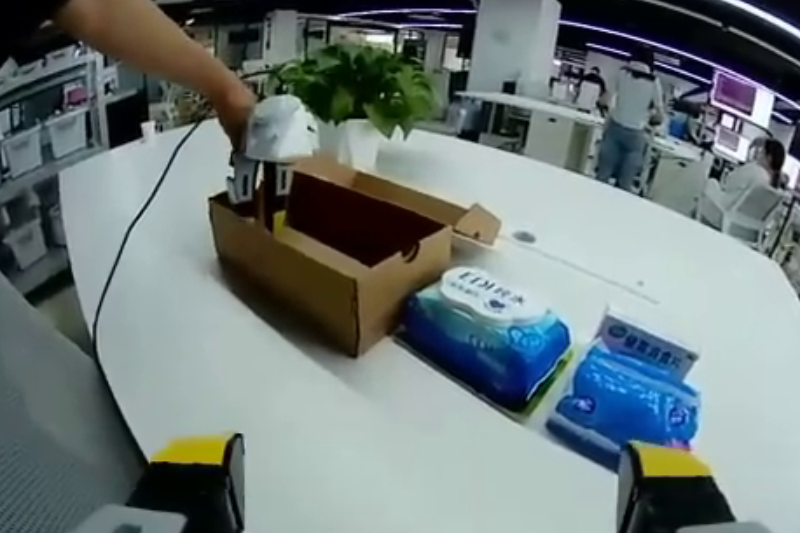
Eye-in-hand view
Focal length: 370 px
In Hebrew reading order, which of the blue tissue pack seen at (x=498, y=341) or the potted plant would be read first?
the blue tissue pack
Told to pick the object farther right in the photo, which should the robot choose: the potted plant or the blue tissue pack?
the blue tissue pack
First claim: the potted plant is nearer the camera than the blue tissue pack. Second claim: the blue tissue pack is nearer the camera than the potted plant. Which is false, the first claim or the second claim?
the first claim
